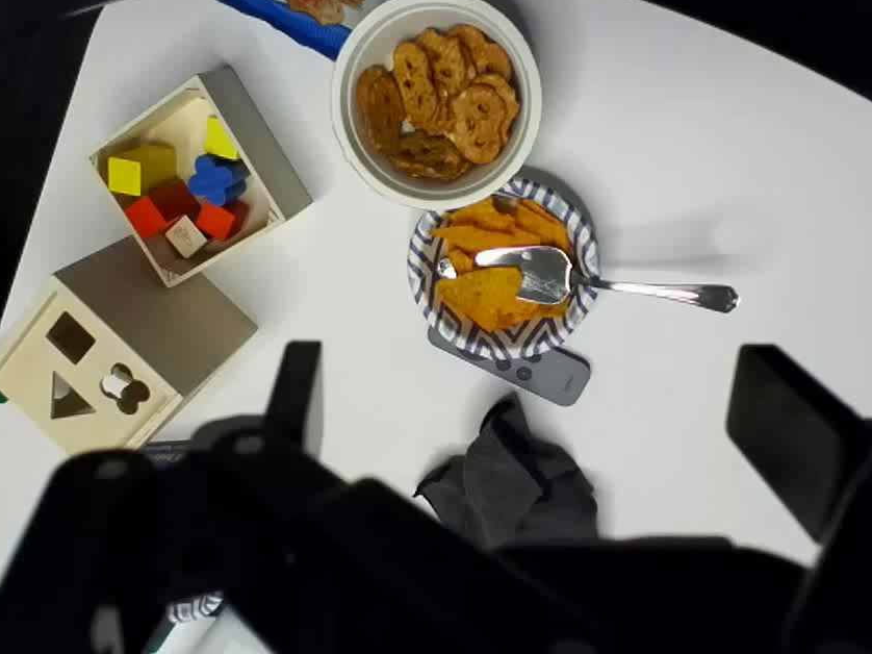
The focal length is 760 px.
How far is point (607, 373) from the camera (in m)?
0.63
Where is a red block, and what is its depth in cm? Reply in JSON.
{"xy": [145, 215], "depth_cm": 63.6}
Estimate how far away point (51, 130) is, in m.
1.62
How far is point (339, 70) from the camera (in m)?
0.55
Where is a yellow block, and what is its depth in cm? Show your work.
Position in the image: (139, 168)
Edges: (107, 181), (175, 159)
Apparent size = sqrt((175 - 107)^2 + (181 - 159)^2) = 71 px
True size: about 6.2 cm
Distance = focal length * true size / apparent size = 760 * 6.2 / 71 = 66.4 cm
